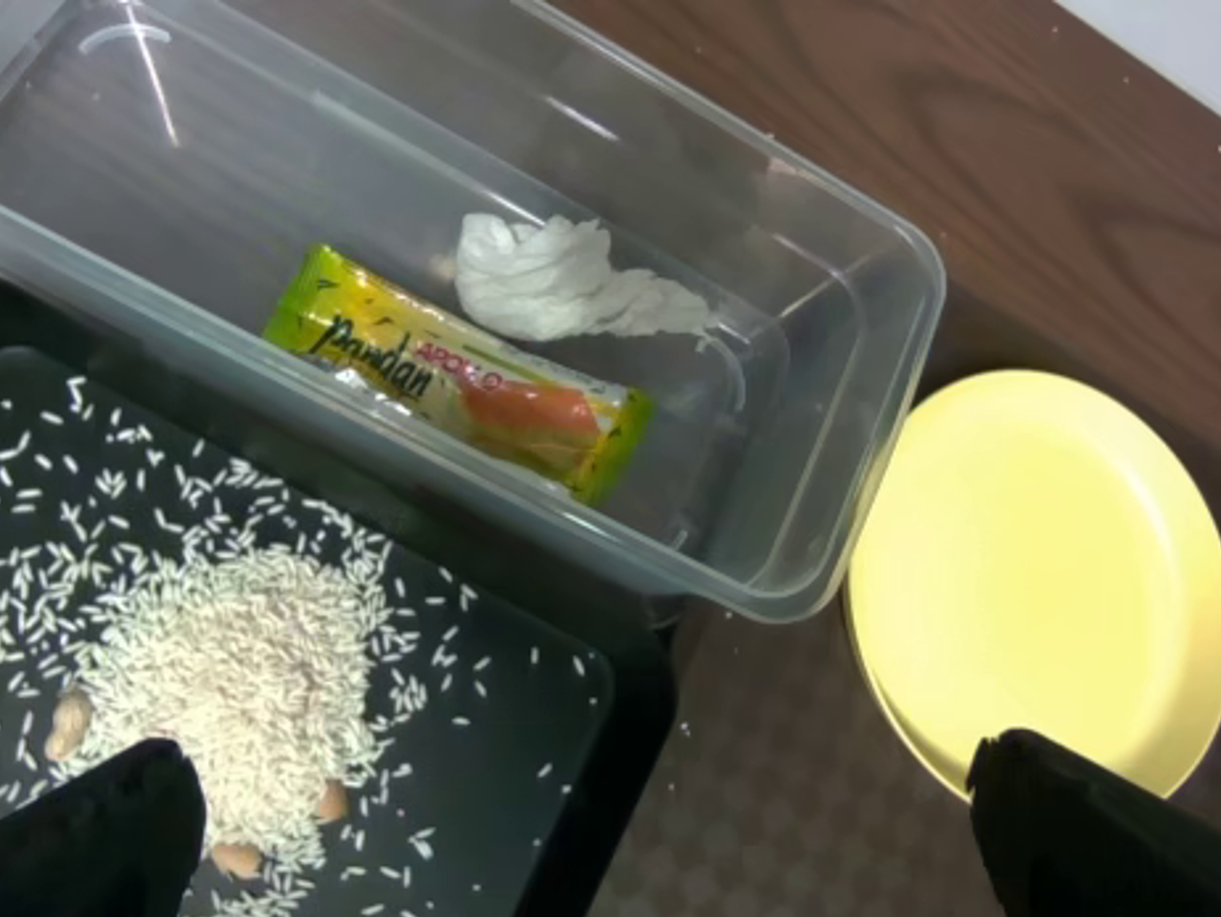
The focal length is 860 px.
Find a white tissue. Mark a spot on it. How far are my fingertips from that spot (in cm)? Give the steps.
Where the fingertips would meet: pixel (573, 780), depth ≈ 9.5 cm
White tissue: pixel (540, 289), depth ≈ 30.3 cm
Ahead = object depth - fingertip depth = 30.3 - 9.5 = 20.8 cm
Right of the fingertips ≈ -1.4 cm
Down from the fingertips ≈ -10.0 cm
Total distance = √(ahead² + right² + down²) = √(20.8² + (-1.4)² + (-10.0)²) = 23.1 cm
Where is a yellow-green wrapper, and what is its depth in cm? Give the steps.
Pixel: (558, 421)
Opposite edges: (291, 286), (631, 456)
Size in pixels = √((631 - 291)² + (456 - 286)²) = 380 px
Physical size ≈ 13.4 cm
Distance from the camera = focal length · physical size / size in pixels = 860 · 13.4 / 380 = 30.3 cm
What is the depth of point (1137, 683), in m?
0.36
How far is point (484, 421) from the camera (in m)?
0.31
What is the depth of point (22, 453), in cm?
28.3
